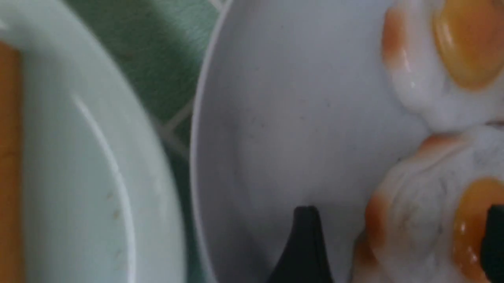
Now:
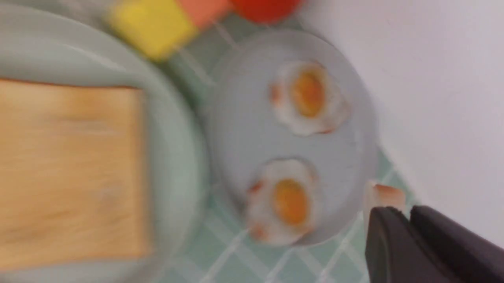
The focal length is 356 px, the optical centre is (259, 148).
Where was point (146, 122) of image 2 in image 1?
[33, 119]
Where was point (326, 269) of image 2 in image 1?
out of view
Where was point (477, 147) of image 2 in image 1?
out of view
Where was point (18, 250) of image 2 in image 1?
out of view
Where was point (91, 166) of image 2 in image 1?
out of view
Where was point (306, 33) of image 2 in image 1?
out of view
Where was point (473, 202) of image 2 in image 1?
out of view
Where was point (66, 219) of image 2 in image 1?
out of view
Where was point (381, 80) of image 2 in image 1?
out of view
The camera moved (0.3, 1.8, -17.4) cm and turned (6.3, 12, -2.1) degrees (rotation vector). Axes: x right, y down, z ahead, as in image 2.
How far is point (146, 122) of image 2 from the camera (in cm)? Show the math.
Same point in image 1: (33, 119)
Lens distortion: small
With the camera's turn undone = (33, 119) rotated by (-6.3, -12, 2.1) degrees = (-87, 145)
Parallax in x = -87 - 146 = -233 px
Pixels from centre = -87 - 259 = -346 px
Depth = (focal length × move right - pixels from centre × move ahead) / parallax = (356 × 0.3 - (-346) × (-17.4)) / (-233) = (106.8 - 6020.4) / (-233) = -5913.6 / (-233) = 25.4 cm
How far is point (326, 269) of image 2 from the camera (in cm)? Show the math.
Same point in image 1: out of view, so can't triangulate
Depth ≈ 35.2 cm
